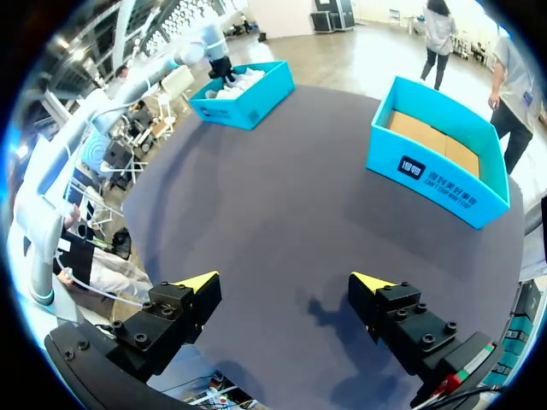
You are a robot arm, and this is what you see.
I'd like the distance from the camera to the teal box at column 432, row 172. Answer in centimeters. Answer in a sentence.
From where the picture was taken, the teal box at column 432, row 172 is about 26.7 centimeters away.
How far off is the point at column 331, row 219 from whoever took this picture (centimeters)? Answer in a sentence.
Along the camera's viewing axis, the point at column 331, row 219 is 38.8 centimeters out.
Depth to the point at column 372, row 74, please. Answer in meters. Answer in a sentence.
The z-distance from the camera to the point at column 372, row 74 is 1.842 meters.
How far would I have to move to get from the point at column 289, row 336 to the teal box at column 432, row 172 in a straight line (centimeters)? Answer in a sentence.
distance from the point at column 289, row 336 to the teal box at column 432, row 172 is roughly 45.0 centimeters
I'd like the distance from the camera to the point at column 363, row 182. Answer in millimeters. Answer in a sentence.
From the lens, the point at column 363, row 182 is about 401 millimeters away.
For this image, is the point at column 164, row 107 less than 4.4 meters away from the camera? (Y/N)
Y
